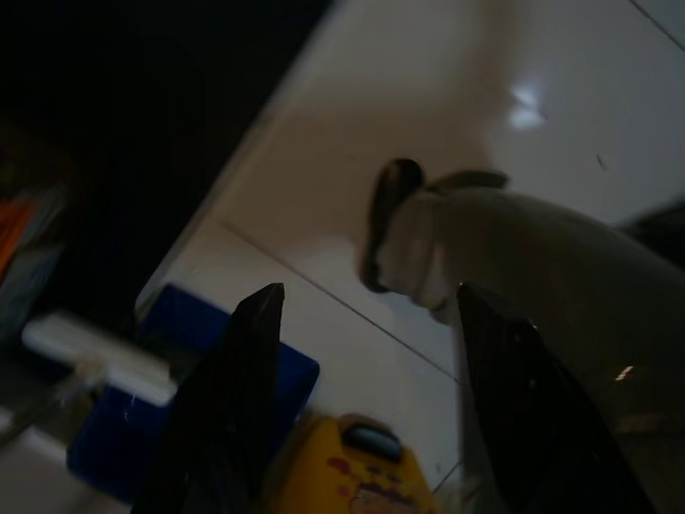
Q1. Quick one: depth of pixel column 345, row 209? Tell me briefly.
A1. 61.8 centimeters.

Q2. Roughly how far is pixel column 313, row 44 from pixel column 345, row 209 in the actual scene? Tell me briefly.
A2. Around 22.0 centimeters.

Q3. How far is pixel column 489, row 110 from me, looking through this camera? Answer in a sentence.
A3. I'd say 60.4 centimeters.

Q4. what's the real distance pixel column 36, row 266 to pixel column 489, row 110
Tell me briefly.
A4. Best guess: 62.4 centimeters.

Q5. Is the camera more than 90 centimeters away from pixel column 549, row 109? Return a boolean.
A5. false

